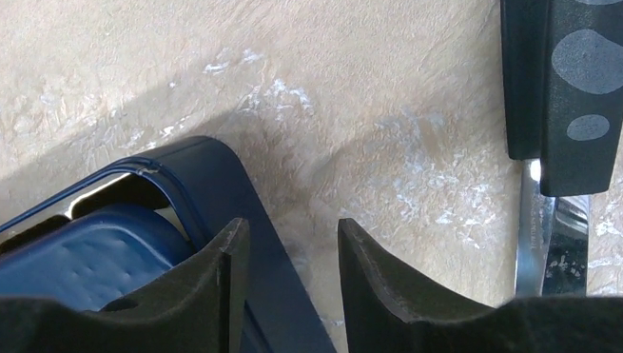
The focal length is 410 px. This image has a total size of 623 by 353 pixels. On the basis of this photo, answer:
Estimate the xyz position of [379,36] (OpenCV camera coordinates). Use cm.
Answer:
(2.7, -5.6, 16.8)

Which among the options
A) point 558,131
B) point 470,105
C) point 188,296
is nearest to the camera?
point 188,296

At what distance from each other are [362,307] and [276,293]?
8.3 cm

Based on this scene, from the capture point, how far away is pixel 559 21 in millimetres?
114

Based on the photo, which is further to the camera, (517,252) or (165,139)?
(165,139)

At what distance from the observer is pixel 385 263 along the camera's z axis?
10.0 centimetres

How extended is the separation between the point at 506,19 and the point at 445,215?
0.080 meters

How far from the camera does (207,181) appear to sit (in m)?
0.156

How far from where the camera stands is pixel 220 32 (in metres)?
0.181

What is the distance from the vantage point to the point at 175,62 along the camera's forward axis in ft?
0.616

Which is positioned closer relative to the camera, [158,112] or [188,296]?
[188,296]

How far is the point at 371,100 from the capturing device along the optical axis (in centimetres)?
17.5

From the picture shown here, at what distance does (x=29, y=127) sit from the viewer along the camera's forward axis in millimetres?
212

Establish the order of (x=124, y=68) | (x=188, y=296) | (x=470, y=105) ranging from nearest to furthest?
1. (x=188, y=296)
2. (x=470, y=105)
3. (x=124, y=68)

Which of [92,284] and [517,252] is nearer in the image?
[92,284]

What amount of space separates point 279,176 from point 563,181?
0.366 feet

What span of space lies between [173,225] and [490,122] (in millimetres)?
128

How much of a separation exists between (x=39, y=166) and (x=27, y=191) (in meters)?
0.019

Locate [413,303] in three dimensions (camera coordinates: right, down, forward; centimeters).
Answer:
(1.8, 2.3, 7.5)

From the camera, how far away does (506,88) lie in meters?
0.160

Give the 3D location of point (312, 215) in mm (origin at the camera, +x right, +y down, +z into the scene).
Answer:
(0, 18, 193)

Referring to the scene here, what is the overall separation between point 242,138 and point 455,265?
0.112 m

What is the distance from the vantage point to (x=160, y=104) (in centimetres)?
19.4
